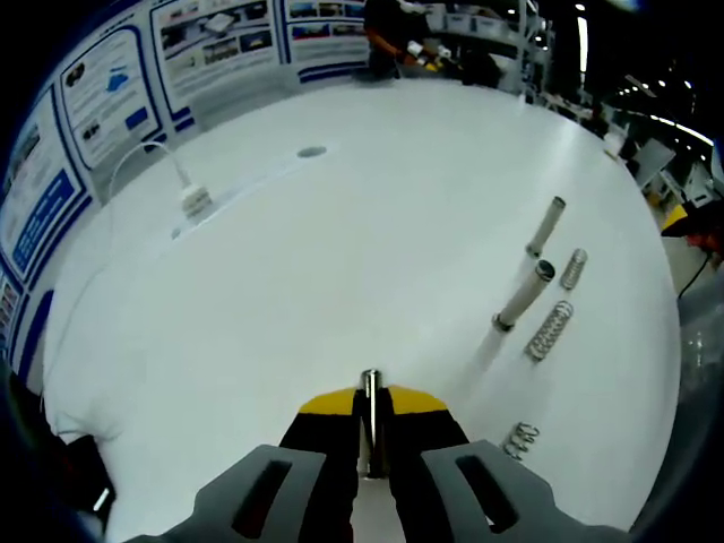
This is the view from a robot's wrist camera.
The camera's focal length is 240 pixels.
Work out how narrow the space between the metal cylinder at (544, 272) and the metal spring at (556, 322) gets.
about 0.7 inches
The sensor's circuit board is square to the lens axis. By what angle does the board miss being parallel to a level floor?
about 38°
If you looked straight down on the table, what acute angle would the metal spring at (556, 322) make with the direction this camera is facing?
about 62°
